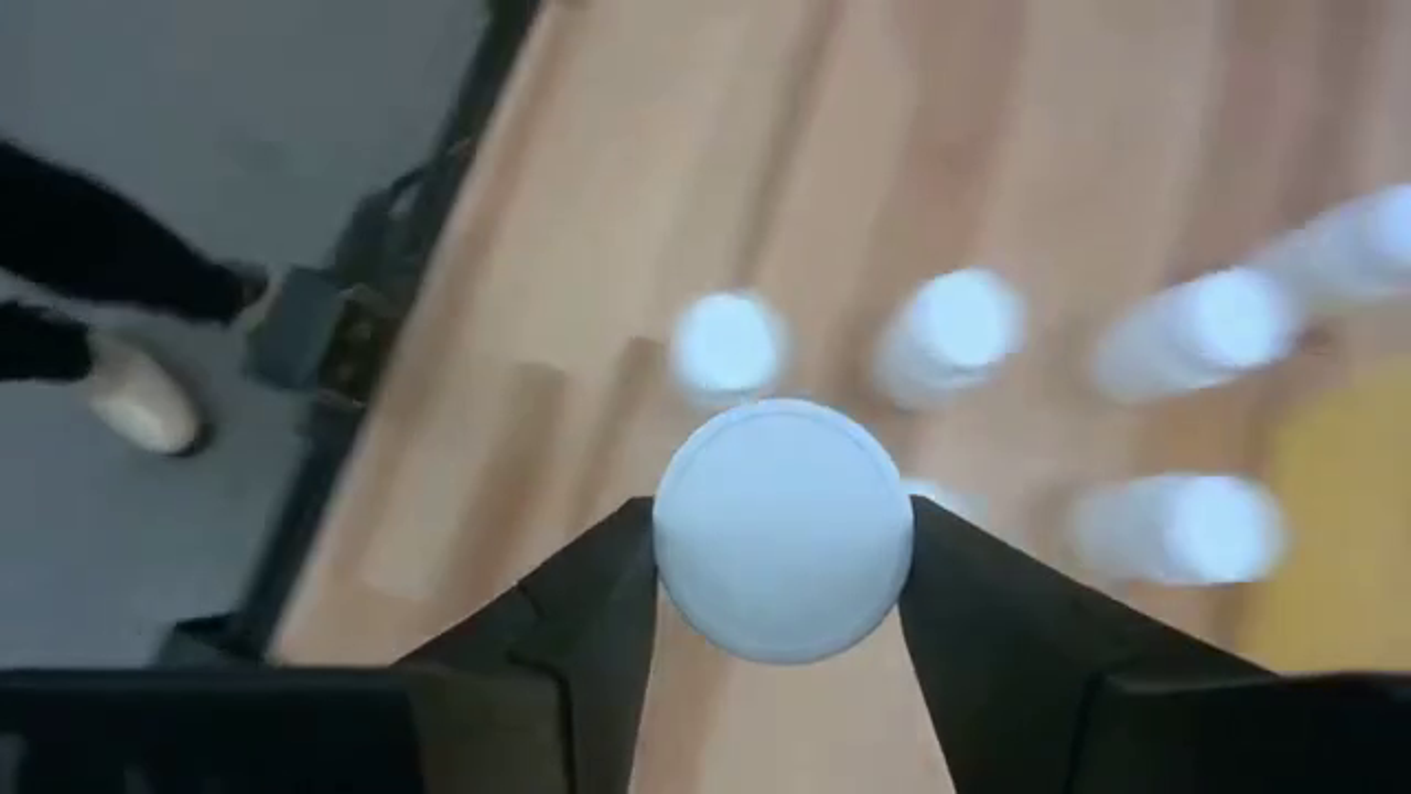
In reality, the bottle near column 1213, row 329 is 3.7 centimeters wide.
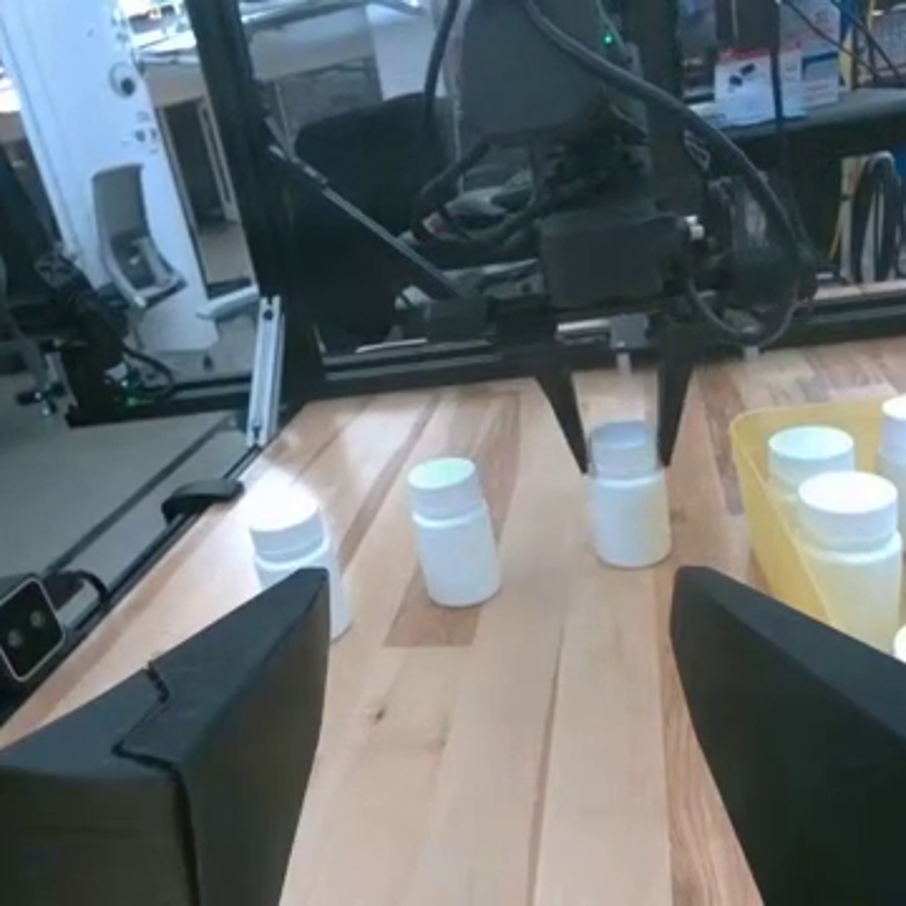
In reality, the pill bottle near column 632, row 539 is 3.8 centimeters wide.
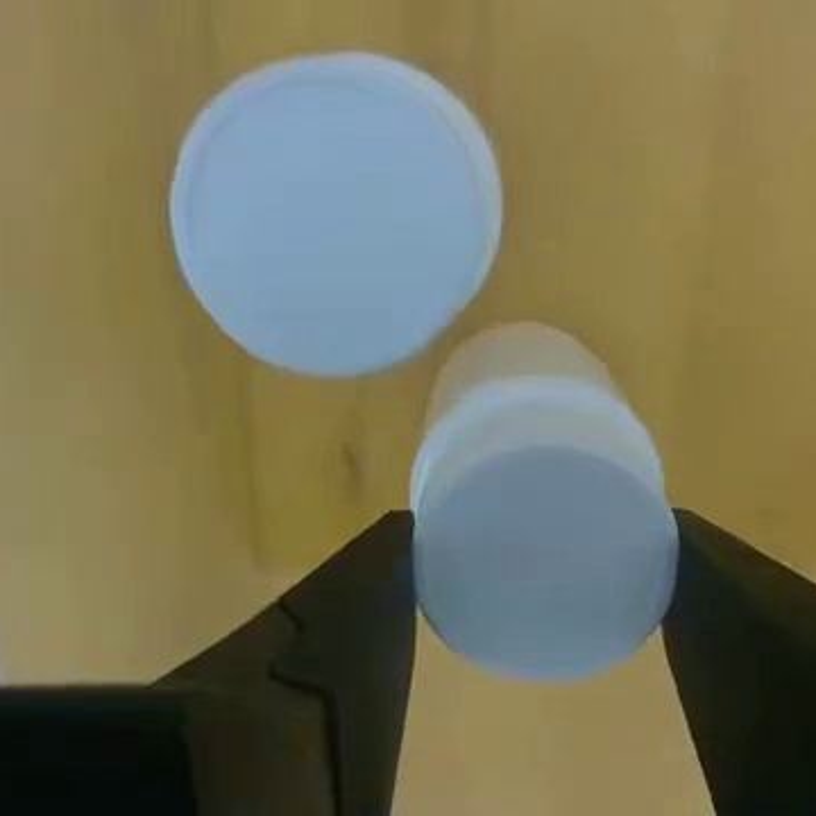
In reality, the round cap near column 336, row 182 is 3.6 centimeters wide.
